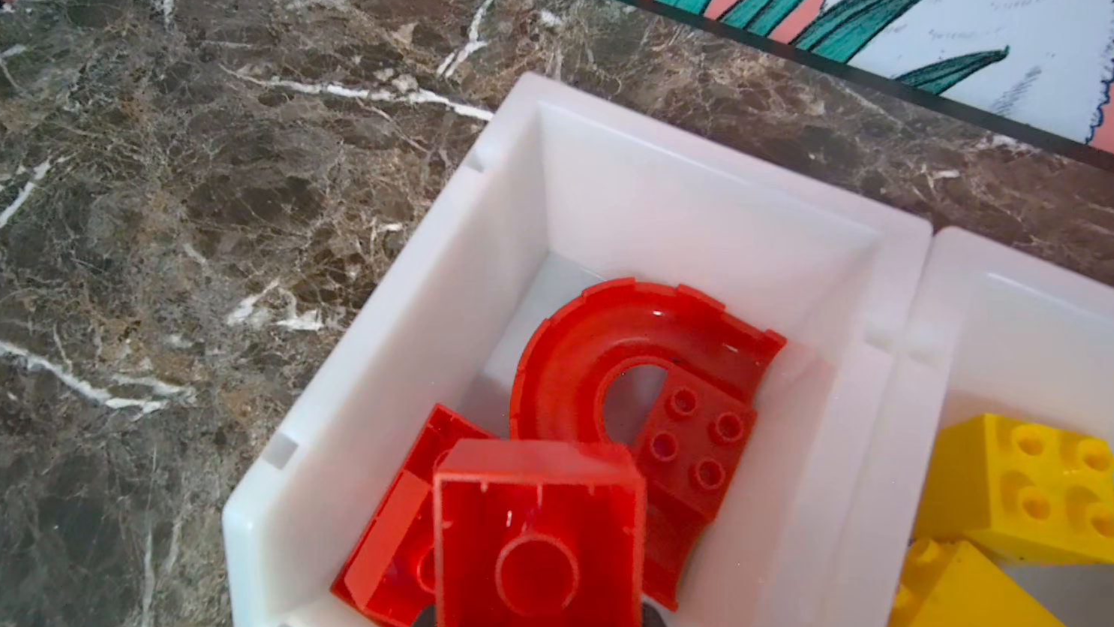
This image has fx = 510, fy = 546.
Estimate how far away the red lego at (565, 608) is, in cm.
7.6
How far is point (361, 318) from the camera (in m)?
0.130
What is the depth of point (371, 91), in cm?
26.7
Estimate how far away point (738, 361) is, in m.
0.183
